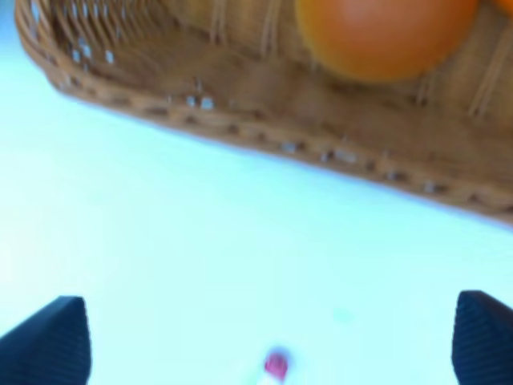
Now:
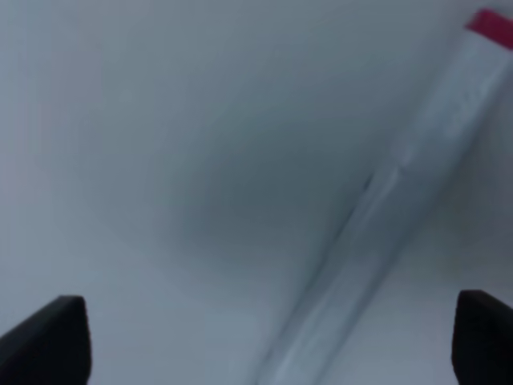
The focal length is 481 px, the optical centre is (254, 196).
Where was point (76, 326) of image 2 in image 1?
on the gripper
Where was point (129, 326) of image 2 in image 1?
out of view
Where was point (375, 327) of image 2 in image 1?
out of view
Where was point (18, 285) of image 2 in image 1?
out of view
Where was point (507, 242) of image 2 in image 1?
out of view
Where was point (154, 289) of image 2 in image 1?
out of view
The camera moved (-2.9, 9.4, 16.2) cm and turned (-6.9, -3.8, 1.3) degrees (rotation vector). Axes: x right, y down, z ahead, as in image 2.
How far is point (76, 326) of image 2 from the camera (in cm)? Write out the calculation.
In image 1: it moves with the camera, so can't triangulate
Depth ≈ 11.2 cm
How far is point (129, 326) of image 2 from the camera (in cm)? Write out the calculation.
In image 1: out of view, so can't triangulate
Depth ≈ 16.0 cm
